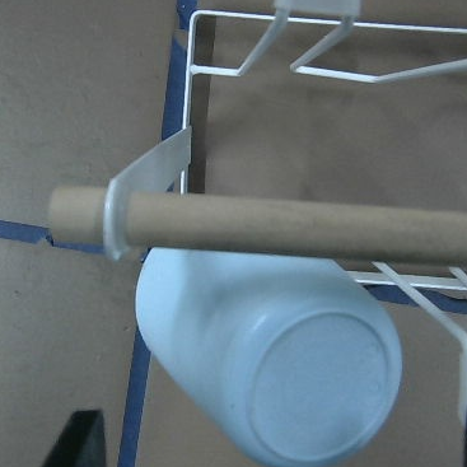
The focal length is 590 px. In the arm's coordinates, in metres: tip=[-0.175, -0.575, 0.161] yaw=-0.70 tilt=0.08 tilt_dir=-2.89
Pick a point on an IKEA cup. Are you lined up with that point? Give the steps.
IKEA cup: at (274, 374)
Spot straight below the gripper: (282, 426)
Gap right in the image ≈ -0.003 m
Gap up in the image ≈ 0.016 m
Image right, in the arm's axes = (cos(yaw), sin(yaw)) = (cos(-0.70), sin(-0.70)) = (0.765, -0.644)
Image up, in the arm's axes = (-sin(yaw), cos(yaw)) = (0.644, 0.765)
Move = gap right * image right + gap up * image up = -0.003 * (0.765, -0.644) + 0.016 * (0.644, 0.765) = (0.008, 0.014) m
Target = tip + move = (-0.175, -0.575) + (0.008, 0.014) = (-0.167, -0.561) m
Distance to move = sqrt(0.008^2 + 0.014^2) = 0.016 m
Lined up (within 0.02 m)? 0.016 < 0.02, so yes
